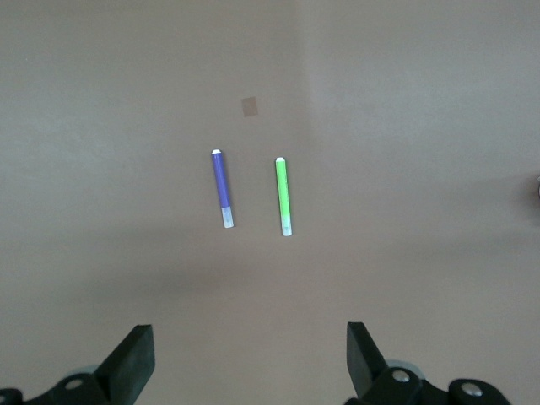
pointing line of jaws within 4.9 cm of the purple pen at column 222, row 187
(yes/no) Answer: no
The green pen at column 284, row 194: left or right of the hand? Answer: That's right.
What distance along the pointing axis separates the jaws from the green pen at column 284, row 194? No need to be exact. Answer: 39 cm from the fingertips.
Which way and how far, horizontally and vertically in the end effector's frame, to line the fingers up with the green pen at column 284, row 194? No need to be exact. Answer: It's 3 cm right and 5 cm up in the gripper's frame.
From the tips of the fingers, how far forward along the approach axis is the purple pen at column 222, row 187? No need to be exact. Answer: 39 cm.
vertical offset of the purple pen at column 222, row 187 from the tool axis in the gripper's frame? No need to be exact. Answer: You'd move 6 cm up.
